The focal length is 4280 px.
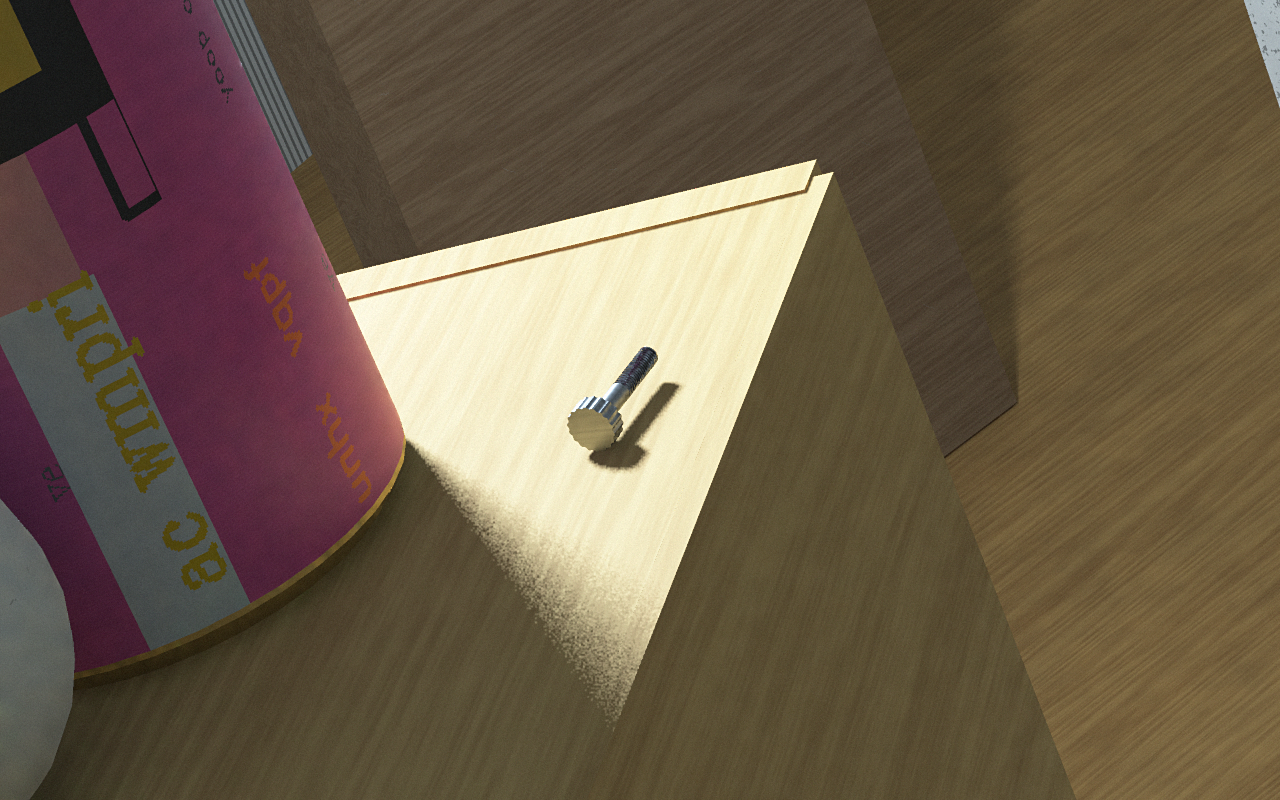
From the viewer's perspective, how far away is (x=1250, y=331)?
3592 mm

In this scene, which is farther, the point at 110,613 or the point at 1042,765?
the point at 1042,765

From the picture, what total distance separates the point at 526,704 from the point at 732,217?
12.8cm

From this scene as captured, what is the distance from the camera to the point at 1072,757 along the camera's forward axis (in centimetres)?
311.9

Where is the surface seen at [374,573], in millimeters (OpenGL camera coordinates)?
(-36, -23, -576)

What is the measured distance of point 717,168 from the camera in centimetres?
340.5

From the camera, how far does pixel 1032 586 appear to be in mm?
3355

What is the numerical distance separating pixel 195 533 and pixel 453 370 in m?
0.072

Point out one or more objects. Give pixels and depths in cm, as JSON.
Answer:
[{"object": "bolt", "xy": [602, 413], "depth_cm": 57.9}]

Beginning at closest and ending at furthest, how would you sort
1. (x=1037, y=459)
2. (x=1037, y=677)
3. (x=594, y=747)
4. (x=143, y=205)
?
(x=594, y=747), (x=143, y=205), (x=1037, y=677), (x=1037, y=459)

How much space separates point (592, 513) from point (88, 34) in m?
0.092

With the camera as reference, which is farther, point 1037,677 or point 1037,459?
point 1037,459

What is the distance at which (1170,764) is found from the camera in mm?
3063

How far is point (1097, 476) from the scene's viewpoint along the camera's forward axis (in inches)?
136.66

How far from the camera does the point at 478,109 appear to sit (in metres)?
3.264

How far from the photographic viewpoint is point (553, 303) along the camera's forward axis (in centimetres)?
63.2

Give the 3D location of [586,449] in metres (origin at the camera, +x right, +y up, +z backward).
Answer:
(-0.007, -0.007, -0.585)

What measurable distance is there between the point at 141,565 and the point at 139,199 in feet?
0.162
